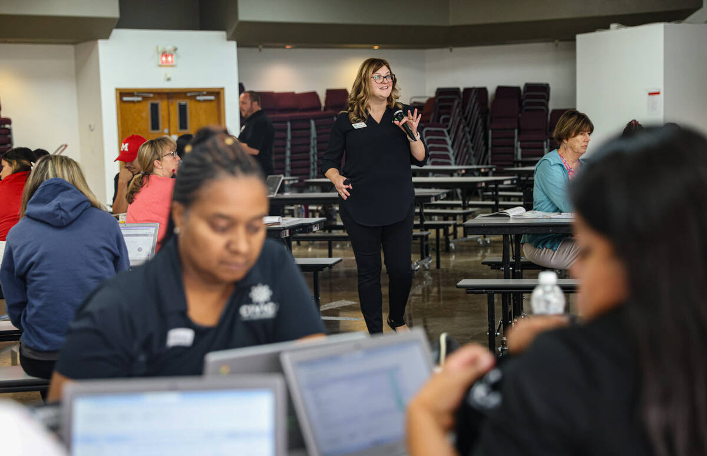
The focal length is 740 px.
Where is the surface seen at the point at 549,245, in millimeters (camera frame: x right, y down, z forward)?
(1152, 100, 4316)

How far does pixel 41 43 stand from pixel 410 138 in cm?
969

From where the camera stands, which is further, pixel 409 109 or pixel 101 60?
pixel 101 60

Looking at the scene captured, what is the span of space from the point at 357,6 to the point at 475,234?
8514 millimetres

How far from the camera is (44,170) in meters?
2.96

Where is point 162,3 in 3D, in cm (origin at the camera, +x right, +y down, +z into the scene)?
(-346, -406, 1332)

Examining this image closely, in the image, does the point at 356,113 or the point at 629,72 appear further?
the point at 629,72

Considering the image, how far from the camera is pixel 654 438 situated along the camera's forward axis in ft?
2.65

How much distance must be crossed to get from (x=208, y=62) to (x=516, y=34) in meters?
5.40

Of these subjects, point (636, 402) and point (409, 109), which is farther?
point (409, 109)

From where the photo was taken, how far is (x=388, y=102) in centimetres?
407

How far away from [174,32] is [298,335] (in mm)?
10706

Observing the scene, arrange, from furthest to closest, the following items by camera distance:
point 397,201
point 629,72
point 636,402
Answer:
point 629,72 > point 397,201 > point 636,402

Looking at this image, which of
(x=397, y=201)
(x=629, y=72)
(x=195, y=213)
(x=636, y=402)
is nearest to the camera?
(x=636, y=402)

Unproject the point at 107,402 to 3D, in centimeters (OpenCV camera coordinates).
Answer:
(-32, 23, 97)

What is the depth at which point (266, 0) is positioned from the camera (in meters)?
11.2

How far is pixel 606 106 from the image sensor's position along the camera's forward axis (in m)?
11.1

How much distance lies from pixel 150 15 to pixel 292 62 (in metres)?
2.69

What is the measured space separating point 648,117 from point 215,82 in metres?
6.53

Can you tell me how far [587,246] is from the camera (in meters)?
0.91

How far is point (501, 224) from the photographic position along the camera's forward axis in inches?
158

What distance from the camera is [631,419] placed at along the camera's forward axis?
0.82 meters

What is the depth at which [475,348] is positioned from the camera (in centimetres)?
105
